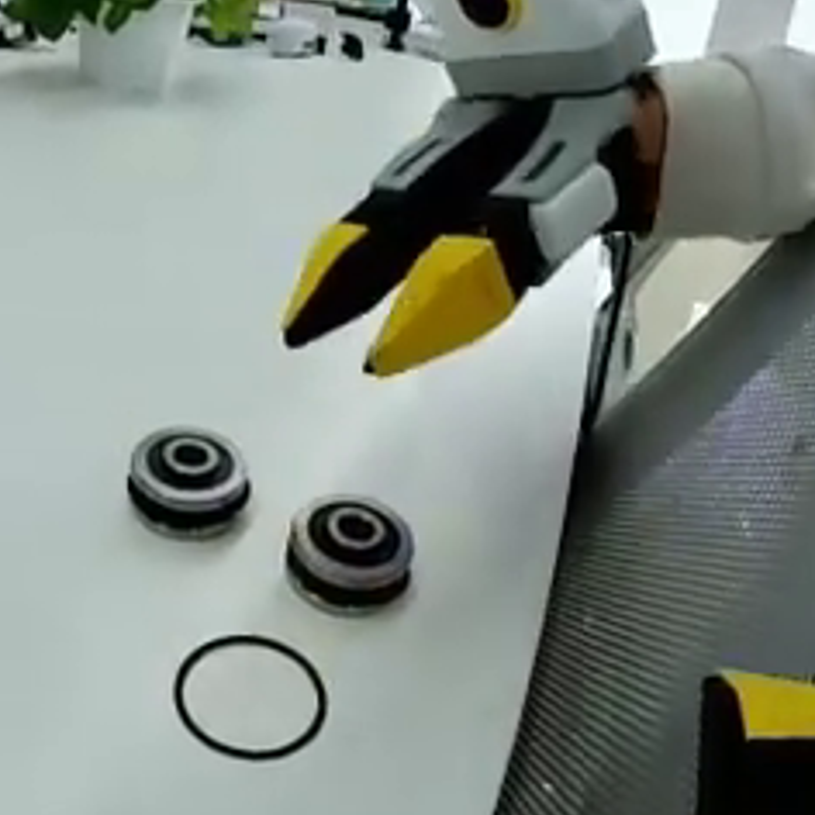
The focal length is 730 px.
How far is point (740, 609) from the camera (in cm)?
19.9
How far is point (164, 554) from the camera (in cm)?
23.7
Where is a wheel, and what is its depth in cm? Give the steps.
Position in the image: (188, 478)
Edge pixels: (129, 480), (246, 480)
Span in the image = 246 - 129 = 117 px
True span ≈ 4.1 cm
Distance from the camera = focal length · true span / span in the image = 730 · 4.1 / 117 = 25.6 cm
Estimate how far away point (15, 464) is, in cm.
25.8
